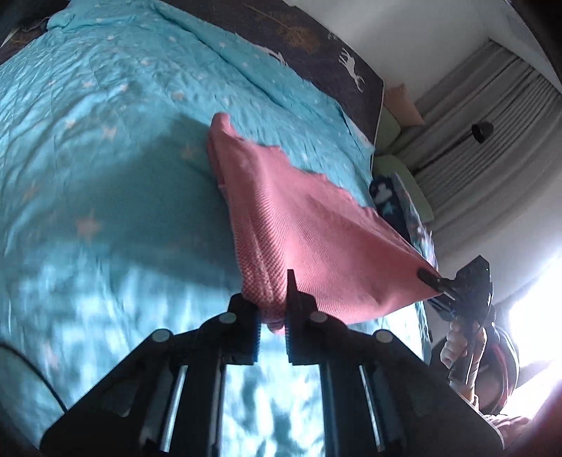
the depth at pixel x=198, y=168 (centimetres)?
21.5 cm.

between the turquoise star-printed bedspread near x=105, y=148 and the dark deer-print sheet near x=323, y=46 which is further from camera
The dark deer-print sheet.

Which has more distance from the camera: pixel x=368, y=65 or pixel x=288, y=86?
Pixel x=368, y=65.

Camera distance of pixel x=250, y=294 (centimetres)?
9.6 cm.

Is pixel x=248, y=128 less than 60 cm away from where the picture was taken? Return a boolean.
True

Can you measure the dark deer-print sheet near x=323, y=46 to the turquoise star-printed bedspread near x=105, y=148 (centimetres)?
117.3 cm.

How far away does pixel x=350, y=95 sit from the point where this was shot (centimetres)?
95.5 cm.

